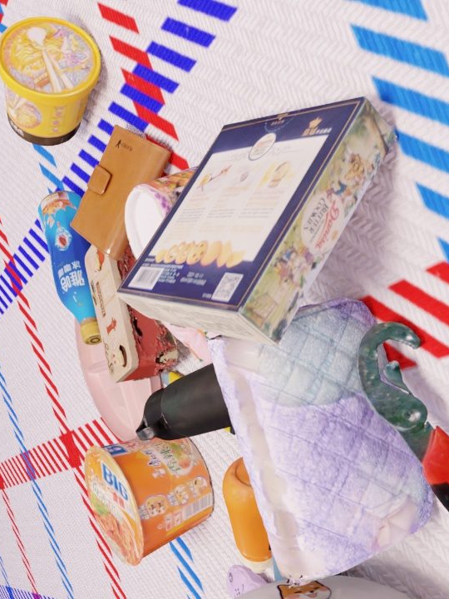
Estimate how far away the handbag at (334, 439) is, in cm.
59.0
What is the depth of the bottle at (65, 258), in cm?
98.4
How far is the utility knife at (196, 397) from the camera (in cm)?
87.5
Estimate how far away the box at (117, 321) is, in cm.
90.3
